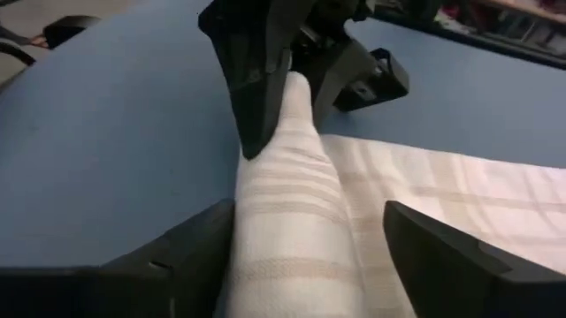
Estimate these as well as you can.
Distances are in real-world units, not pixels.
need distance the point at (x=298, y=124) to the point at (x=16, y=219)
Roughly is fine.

roughly 118 mm

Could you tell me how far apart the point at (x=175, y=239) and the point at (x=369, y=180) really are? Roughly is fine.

roughly 131 mm

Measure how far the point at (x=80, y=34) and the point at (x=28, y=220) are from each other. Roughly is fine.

roughly 175 mm

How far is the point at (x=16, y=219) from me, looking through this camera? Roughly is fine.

roughly 113 mm

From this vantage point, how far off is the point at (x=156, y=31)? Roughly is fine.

roughly 254 mm

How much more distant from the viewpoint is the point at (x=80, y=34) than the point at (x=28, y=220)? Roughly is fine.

roughly 110 mm

